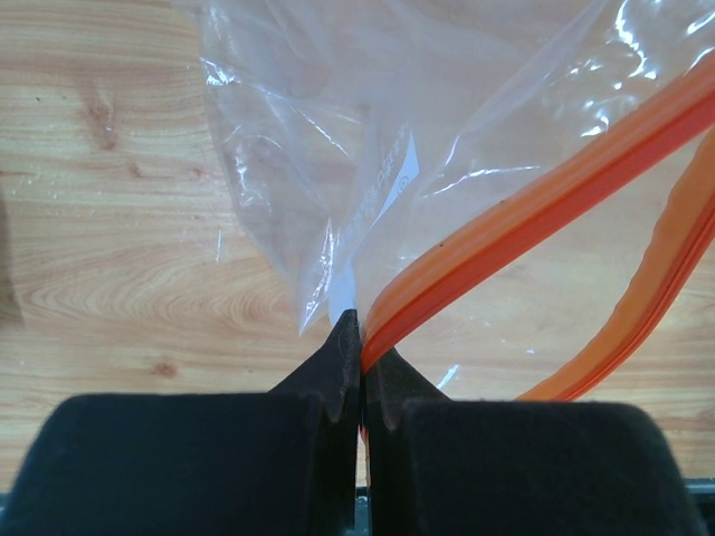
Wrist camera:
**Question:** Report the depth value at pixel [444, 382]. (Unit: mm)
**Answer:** Roughly 342 mm.

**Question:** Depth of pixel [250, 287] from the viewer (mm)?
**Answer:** Roughly 297 mm.

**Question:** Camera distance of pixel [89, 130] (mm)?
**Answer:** Roughly 252 mm.

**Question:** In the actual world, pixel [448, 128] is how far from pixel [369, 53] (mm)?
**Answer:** Roughly 66 mm.

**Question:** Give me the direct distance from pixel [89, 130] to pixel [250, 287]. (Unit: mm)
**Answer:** Roughly 133 mm.

